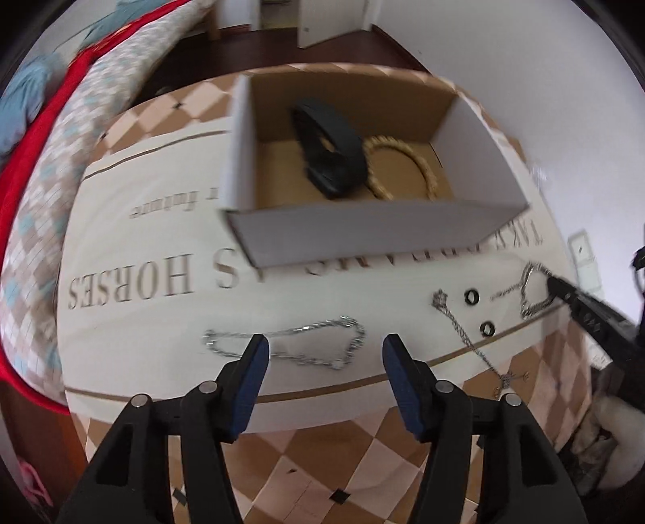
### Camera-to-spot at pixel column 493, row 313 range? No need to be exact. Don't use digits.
one hundred sixty-eight millimetres

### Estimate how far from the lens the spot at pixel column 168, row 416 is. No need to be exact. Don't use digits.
sixty-one millimetres

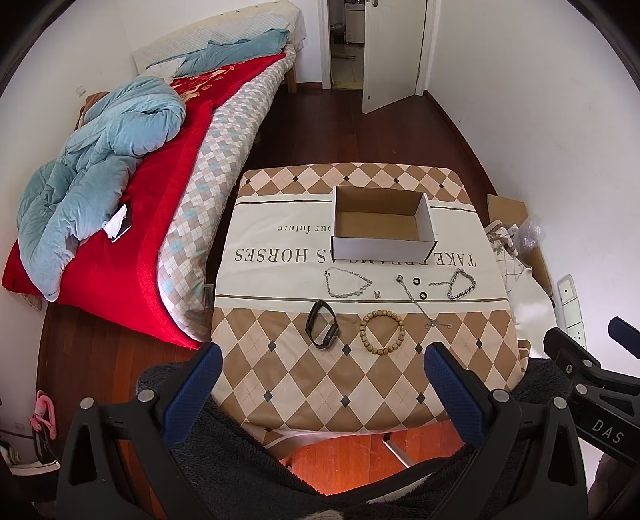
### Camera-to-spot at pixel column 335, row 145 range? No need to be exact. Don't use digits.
one thousand three hundred forty-five millimetres

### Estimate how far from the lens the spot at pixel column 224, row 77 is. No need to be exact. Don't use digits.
one thousand two millimetres

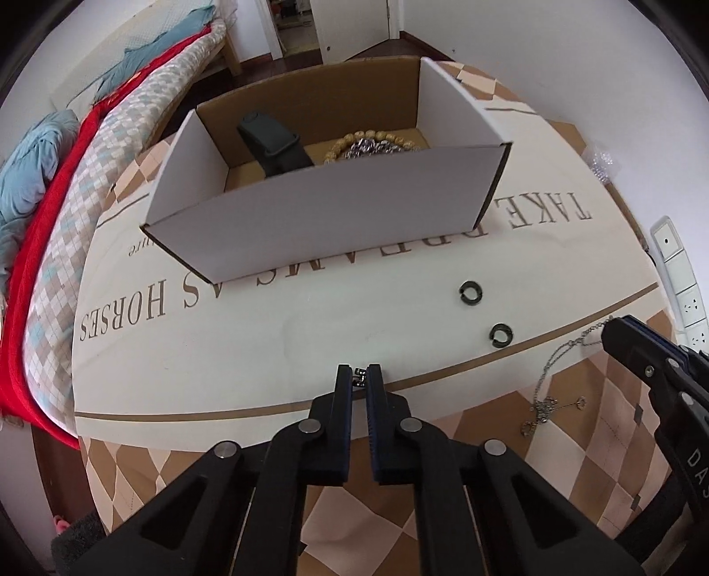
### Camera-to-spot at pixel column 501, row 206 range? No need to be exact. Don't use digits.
one hundred sixty-six millimetres

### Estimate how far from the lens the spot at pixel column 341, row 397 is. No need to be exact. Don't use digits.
ninety-eight millimetres

